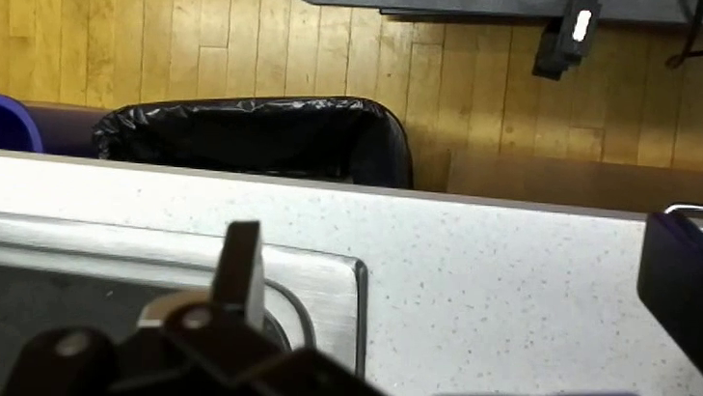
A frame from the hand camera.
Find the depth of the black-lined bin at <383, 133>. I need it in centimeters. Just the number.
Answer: 82.9
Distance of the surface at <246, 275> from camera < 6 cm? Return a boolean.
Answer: false
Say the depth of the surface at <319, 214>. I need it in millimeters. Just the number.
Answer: 458
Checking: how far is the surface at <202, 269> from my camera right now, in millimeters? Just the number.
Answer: 464
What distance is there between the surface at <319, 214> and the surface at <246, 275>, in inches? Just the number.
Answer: 12.9
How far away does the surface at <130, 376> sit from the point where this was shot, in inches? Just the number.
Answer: 4.4
